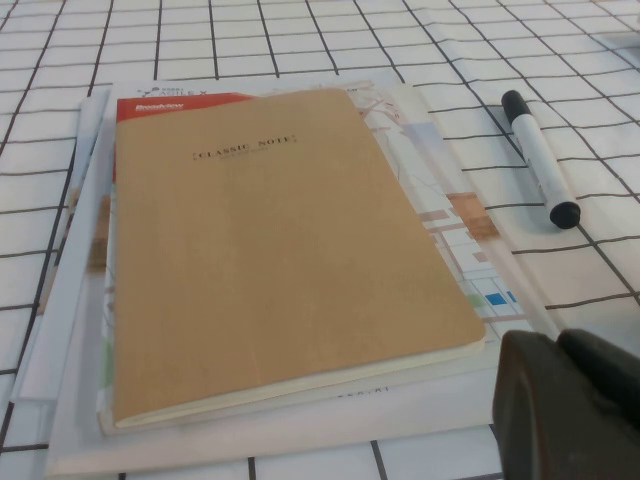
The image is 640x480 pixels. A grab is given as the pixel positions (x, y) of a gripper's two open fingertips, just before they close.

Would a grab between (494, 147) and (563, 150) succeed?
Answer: Yes

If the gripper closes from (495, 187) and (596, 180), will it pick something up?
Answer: Yes

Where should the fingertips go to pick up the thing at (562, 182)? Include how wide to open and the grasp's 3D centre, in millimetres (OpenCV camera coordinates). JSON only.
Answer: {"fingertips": [[504, 155], [560, 155]], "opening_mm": 35, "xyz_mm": [139, -59, 389]}

